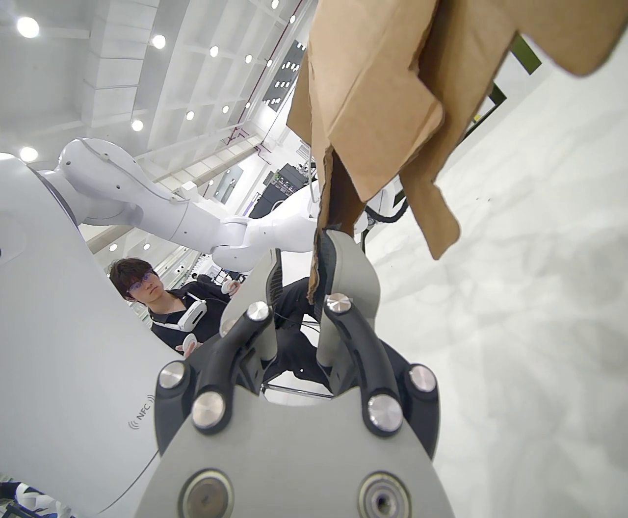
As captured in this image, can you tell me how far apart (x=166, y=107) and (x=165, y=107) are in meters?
0.020

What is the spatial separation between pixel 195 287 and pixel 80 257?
0.921 meters

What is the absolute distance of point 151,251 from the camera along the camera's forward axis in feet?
14.938

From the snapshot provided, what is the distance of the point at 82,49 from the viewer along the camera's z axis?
8.521ft

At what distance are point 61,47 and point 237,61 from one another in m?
3.265

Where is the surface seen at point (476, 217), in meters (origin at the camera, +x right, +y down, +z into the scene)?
(0.251, -0.044, 0.323)

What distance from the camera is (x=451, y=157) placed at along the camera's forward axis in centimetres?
47.7

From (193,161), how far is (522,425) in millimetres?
6133

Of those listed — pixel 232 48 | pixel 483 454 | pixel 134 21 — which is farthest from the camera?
pixel 232 48

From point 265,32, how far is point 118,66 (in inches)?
135.46

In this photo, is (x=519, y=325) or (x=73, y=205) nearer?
(x=519, y=325)

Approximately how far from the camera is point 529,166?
0.284m

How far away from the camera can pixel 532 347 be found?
0.182m

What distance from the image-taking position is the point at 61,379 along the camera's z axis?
0.221 metres

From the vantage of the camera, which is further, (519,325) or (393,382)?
(519,325)

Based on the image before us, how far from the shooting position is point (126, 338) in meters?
0.289

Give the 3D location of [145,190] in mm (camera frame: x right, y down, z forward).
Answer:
(-276, -102, 410)

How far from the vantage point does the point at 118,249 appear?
3947 mm

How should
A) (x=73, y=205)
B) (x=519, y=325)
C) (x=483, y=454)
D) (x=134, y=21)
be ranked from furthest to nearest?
(x=134, y=21) > (x=73, y=205) > (x=519, y=325) > (x=483, y=454)

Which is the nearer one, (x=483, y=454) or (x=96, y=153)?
(x=483, y=454)

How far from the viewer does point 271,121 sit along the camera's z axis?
594.5 cm

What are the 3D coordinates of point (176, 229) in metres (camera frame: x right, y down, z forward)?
(-0.242, -0.036, 0.453)

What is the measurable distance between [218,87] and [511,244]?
6035mm
